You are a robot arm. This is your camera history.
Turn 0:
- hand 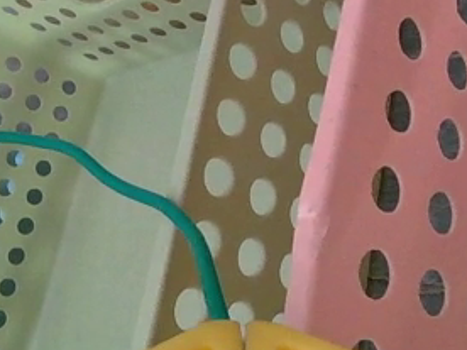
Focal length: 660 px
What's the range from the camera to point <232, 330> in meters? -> Close to 0.089 m.
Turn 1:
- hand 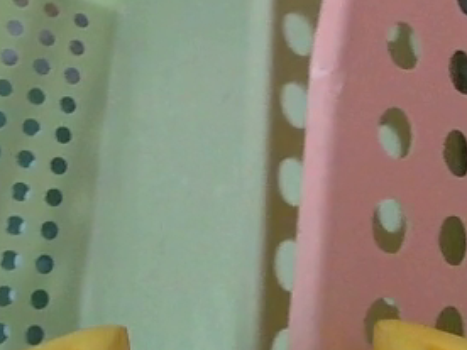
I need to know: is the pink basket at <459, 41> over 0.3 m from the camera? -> no
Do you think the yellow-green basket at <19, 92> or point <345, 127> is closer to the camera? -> Point <345, 127>, by the look of it.
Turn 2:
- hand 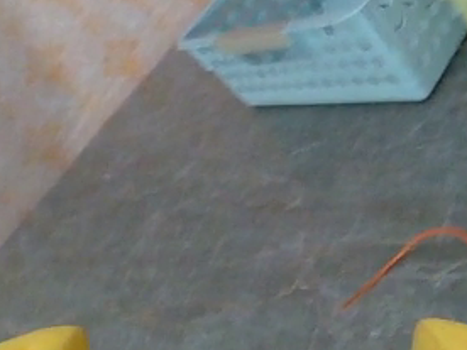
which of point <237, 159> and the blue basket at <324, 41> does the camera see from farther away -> Point <237, 159> is the more distant one.
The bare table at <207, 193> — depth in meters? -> Roughly 0.511 m from the viewpoint.
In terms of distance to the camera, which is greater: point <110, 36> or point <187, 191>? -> Point <110, 36>, it's more distant.
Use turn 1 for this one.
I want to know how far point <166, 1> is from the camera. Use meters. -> Somewhere near 0.298 m.
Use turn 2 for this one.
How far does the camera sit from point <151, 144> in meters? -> Estimated at 0.644 m.
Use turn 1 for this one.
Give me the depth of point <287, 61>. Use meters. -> It's roughly 0.114 m from the lens.
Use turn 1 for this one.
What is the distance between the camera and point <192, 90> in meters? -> Roughly 0.270 m.
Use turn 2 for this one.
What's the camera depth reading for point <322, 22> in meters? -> Depth: 0.374 m.
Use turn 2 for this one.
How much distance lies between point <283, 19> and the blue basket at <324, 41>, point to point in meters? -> The distance is about 0.184 m.
